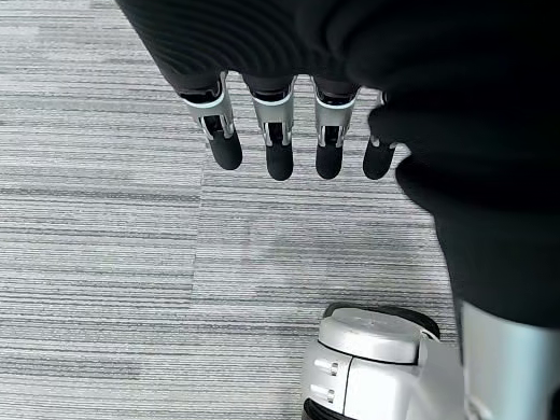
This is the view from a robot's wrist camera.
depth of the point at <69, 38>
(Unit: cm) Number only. 57.4
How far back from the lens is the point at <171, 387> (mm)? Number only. 456
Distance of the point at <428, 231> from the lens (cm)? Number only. 49.5
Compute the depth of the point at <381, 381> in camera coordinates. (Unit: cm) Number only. 23.3
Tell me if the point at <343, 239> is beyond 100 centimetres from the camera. no
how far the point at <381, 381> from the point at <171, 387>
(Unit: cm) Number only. 33.9
